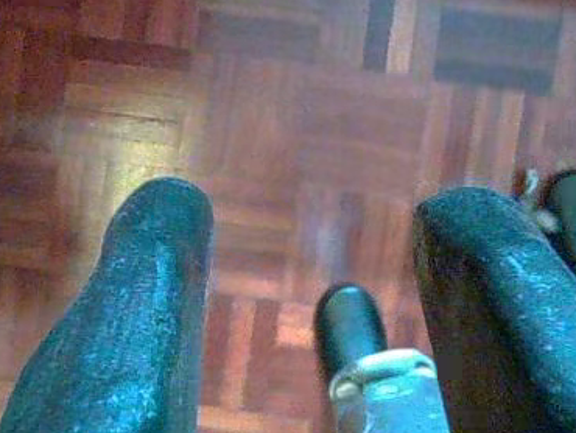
Depth of the point at (210, 225) minus depth of the point at (531, 309)?
A) 32 mm
B) 20 mm
Answer: A
Give me the range from the camera to the point at (170, 234).
A) 80 mm
B) 41 mm
Answer: A
Estimate the distance between the camera and the point at (248, 218).
A) 677 mm
B) 405 mm
C) 1132 mm
D) 1892 mm
Answer: A
How far from the camera would you say the point at (167, 47) is?
A) 210 mm
B) 1161 mm
C) 657 mm
D) 371 mm
Answer: C
Say the depth of the point at (89, 128).
A) 419 mm
B) 671 mm
Answer: B
